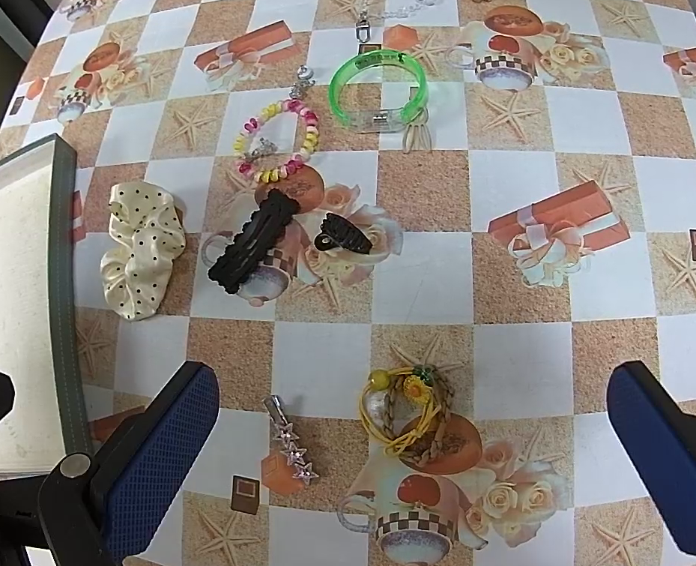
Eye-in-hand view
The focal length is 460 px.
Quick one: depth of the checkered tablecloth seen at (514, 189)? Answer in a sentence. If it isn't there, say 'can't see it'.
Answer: From the viewpoint of this photo, the checkered tablecloth seen at (514, 189) is 30.6 cm away.
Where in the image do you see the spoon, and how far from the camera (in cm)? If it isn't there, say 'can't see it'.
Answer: can't see it
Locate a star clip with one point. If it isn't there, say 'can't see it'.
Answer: (290, 449)
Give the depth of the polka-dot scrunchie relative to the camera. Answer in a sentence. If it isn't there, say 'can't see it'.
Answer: The distance between the lens and the polka-dot scrunchie is 29.7 cm.
